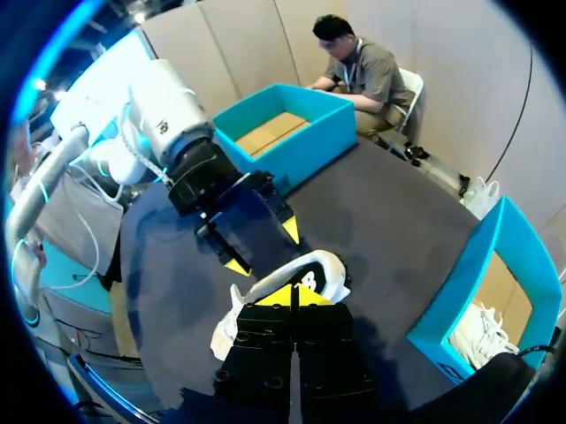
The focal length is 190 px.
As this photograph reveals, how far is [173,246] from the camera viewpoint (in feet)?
1.518

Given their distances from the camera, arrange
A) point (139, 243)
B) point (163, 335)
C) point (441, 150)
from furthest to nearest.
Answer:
point (441, 150) > point (139, 243) > point (163, 335)

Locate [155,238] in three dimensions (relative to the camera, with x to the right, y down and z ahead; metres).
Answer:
(-0.481, 0.074, 0.503)

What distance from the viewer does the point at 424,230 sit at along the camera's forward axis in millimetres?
329

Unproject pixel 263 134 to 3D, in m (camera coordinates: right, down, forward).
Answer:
(-0.119, -0.300, 0.624)

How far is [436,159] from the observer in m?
1.219

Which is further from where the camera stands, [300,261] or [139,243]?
[139,243]

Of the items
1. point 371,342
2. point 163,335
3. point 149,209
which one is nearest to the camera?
point 371,342

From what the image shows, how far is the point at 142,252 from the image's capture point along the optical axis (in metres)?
0.490

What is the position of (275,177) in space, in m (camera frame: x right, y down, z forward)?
(-0.044, -0.087, 0.396)

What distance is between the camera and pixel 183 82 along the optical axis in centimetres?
18.7

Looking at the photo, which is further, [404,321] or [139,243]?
[139,243]

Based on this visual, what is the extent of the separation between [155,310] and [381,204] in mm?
661

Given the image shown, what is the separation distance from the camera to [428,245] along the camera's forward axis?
0.313 m

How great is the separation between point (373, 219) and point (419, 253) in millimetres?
125

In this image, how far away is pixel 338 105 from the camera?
1.412 feet

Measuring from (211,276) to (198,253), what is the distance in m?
0.082

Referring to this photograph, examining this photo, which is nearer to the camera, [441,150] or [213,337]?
[213,337]

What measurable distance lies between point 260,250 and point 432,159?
1.648m

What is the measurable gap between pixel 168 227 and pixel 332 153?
55.7cm

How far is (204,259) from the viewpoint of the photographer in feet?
1.370

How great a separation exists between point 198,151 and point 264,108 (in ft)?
1.801

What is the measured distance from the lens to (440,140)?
3.443ft
